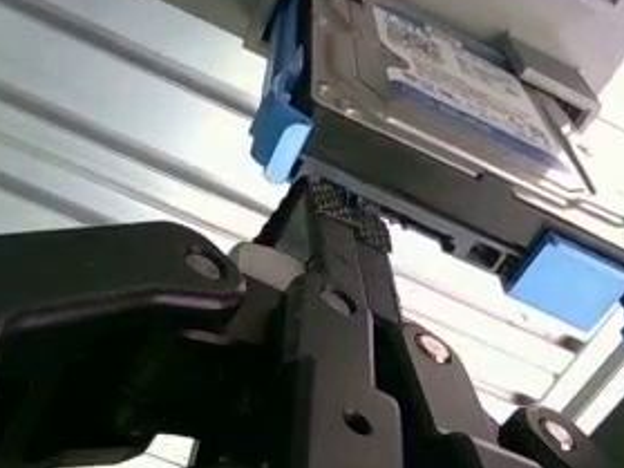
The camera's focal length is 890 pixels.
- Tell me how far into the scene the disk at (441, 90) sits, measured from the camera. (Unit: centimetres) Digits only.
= 26.2
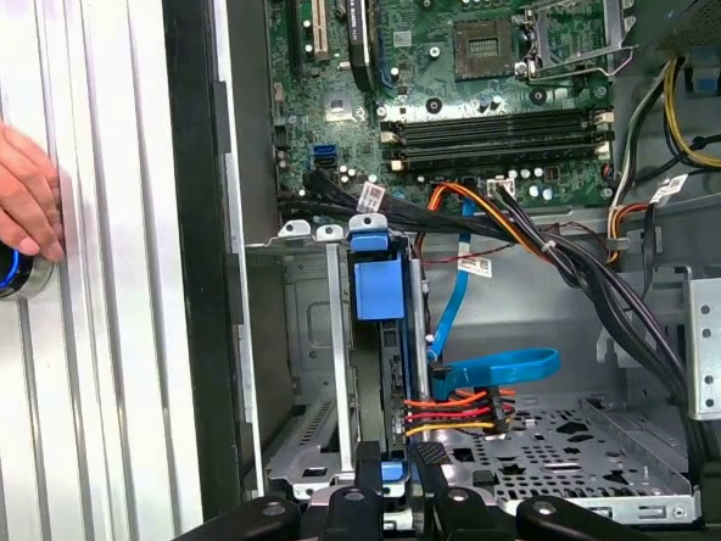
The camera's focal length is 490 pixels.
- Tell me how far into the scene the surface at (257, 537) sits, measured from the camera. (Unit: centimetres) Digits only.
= 9.8
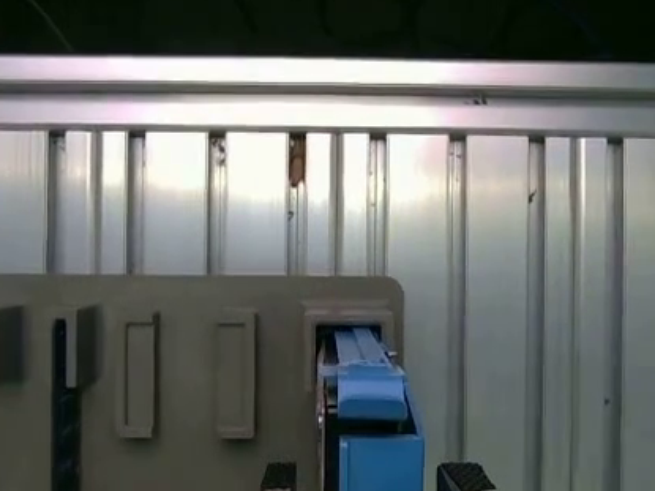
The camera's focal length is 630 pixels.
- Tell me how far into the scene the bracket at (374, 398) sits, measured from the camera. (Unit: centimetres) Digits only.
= 14.7
